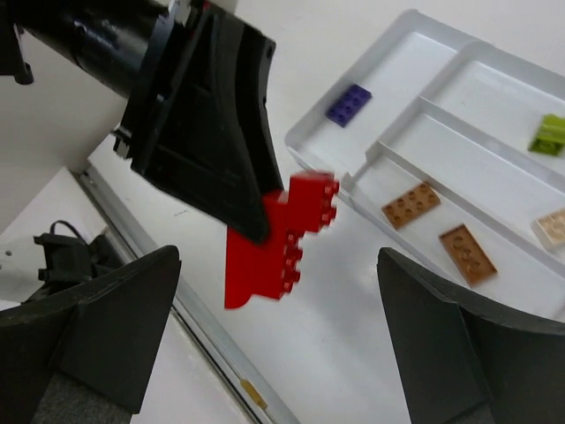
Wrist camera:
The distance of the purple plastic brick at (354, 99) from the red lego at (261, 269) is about 14 in.
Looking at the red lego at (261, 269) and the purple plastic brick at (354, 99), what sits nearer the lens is the red lego.
